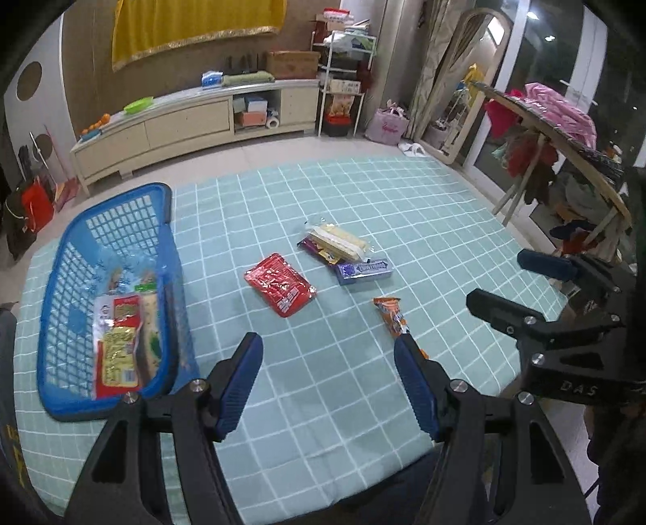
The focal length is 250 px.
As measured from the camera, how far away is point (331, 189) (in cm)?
44.2

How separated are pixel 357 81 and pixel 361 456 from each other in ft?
5.755

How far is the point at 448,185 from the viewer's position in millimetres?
532

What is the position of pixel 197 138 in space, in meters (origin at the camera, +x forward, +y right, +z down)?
(1.175, -0.767, -0.778)

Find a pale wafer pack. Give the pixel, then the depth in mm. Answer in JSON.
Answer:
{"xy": [337, 241], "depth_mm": 338}

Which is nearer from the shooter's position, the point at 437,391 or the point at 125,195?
the point at 437,391

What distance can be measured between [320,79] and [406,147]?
0.773 metres

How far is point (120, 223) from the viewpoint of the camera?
0.232 meters

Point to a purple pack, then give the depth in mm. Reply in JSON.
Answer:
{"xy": [364, 271], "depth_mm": 323}

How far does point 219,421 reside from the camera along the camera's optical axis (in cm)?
6.2

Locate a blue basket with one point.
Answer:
(65, 283)

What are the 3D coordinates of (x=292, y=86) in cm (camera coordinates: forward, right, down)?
(119.0, -21.3, -111.1)

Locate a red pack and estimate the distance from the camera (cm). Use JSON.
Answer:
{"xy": [281, 285], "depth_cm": 30.4}

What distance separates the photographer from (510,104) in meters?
0.370

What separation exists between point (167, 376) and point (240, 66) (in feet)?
5.819

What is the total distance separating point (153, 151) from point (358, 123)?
4.554 feet

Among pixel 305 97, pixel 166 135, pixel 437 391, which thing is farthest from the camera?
pixel 305 97

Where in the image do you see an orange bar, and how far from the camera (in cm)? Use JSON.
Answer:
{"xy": [391, 316], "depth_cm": 28.3}

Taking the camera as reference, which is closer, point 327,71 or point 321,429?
point 321,429

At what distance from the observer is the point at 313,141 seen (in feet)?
4.815

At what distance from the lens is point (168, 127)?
1014 millimetres

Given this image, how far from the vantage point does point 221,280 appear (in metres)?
0.298
